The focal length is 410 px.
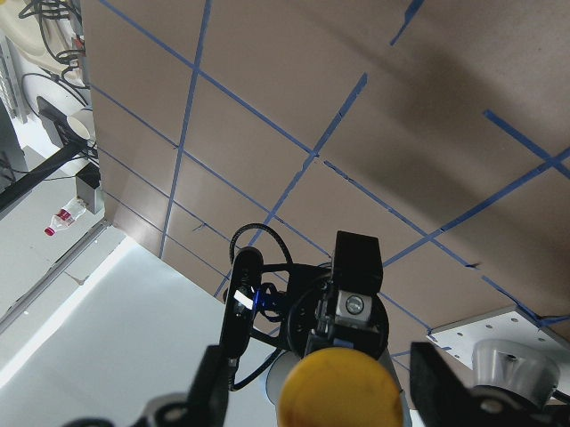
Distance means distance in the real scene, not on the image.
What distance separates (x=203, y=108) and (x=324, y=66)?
0.929 feet

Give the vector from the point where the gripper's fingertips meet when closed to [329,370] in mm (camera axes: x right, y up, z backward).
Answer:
(6, -7, -12)

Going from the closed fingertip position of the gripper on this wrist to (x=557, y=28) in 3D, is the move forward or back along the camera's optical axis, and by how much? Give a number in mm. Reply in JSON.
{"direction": "forward", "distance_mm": 232}

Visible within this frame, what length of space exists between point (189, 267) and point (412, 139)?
3.349ft

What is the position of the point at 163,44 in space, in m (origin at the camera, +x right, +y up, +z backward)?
(-0.204, 0.281, -0.685)

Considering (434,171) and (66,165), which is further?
(66,165)

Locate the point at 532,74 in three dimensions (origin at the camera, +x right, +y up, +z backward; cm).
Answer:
(25.8, 14.7, -43.3)

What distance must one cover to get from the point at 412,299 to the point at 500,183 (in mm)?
377

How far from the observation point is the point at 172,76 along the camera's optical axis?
731mm

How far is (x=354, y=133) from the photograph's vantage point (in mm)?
615

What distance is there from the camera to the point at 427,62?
0.482m

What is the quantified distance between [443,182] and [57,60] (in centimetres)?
89.4

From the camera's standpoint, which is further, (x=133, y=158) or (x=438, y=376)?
(x=133, y=158)

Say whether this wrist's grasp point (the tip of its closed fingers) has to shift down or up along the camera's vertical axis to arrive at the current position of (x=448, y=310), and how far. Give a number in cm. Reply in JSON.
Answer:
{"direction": "down", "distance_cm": 13.5}

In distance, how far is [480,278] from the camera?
705mm

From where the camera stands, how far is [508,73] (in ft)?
1.457

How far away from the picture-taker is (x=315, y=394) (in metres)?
0.166

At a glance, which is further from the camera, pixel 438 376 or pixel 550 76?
pixel 550 76

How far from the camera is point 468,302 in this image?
0.769 metres

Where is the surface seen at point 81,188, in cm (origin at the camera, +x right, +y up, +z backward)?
(-70.0, 8.7, -141.1)

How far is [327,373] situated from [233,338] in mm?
195

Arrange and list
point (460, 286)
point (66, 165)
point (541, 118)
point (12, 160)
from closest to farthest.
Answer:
point (541, 118) < point (460, 286) < point (12, 160) < point (66, 165)

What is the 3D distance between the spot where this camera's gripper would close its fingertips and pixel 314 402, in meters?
0.018

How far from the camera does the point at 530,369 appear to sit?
0.743m

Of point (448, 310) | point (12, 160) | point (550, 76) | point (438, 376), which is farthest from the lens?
point (12, 160)

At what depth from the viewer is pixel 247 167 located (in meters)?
0.817
